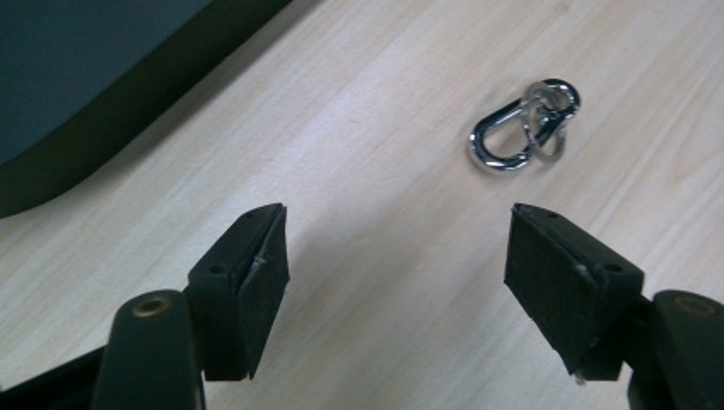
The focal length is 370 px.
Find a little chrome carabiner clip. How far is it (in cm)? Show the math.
Pixel: (523, 127)
Edges: (508, 102), (549, 161)
Size in pixels = √((549 - 508)² + (161 - 102)²) = 72 px
True size ≈ 2.8 cm
Distance from the camera = focal length · true size / size in pixels = 370 · 2.8 / 72 = 14.4 cm
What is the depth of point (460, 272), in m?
0.135
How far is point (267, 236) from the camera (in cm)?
8.2
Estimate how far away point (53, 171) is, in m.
0.112
